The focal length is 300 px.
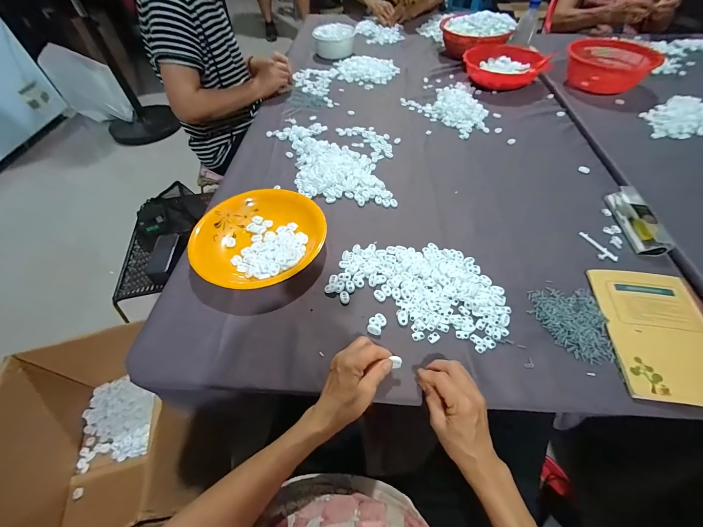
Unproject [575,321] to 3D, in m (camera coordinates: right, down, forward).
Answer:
(0.343, 0.089, 0.453)

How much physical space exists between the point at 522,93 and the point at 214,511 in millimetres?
1257

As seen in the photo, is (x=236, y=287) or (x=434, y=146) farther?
(x=434, y=146)

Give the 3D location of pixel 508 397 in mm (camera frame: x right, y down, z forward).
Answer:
(211, 180, 400)

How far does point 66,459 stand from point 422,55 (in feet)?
6.209

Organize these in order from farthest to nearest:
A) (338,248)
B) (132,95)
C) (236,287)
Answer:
(132,95) → (338,248) → (236,287)

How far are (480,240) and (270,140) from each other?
619 mm

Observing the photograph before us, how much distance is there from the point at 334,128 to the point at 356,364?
2.332ft

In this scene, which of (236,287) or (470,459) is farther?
(236,287)

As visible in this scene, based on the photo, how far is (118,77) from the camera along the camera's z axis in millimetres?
1815

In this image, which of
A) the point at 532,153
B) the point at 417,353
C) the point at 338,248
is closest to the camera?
the point at 417,353

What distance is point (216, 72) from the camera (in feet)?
3.005

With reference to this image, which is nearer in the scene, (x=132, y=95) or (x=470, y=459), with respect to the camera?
(x=470, y=459)

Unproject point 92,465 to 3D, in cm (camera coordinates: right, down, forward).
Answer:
(-71.2, 55.3, 80.9)

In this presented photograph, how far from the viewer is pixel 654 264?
551 millimetres

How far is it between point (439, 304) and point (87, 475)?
3.397 ft

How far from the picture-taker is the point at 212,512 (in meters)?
0.300

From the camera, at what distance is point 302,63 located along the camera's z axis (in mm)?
1391

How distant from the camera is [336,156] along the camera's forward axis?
0.742m

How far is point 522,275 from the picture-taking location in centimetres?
51.8

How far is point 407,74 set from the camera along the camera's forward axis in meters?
1.079

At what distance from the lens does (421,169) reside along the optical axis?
707 millimetres

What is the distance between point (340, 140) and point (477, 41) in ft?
2.327
